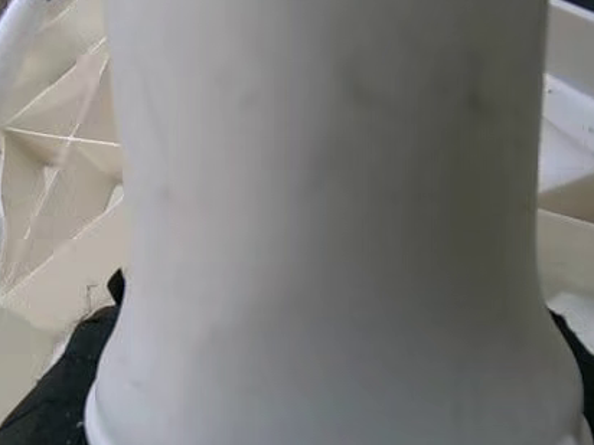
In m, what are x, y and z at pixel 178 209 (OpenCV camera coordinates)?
(-0.012, -0.001, 0.061)

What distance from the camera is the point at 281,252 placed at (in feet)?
0.193

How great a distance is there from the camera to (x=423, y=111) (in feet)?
0.190

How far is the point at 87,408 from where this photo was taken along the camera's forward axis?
0.065 m

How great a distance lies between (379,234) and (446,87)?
0.051 ft

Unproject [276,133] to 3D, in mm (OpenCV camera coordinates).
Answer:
(-2, -9, 57)

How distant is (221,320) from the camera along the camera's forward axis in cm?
5.9

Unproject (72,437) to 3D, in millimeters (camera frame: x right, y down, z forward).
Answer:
(-24, 23, 62)

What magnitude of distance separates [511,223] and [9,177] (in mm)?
336

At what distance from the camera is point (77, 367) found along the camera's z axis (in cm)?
7.3

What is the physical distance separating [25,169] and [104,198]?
0.278ft

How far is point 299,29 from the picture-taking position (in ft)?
0.184

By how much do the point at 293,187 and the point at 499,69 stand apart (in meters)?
0.023

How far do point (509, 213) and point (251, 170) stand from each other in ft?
0.090

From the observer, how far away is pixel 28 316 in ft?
0.848

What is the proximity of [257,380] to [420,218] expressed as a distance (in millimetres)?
23

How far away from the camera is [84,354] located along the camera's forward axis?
0.076 metres

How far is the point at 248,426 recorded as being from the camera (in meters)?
0.056
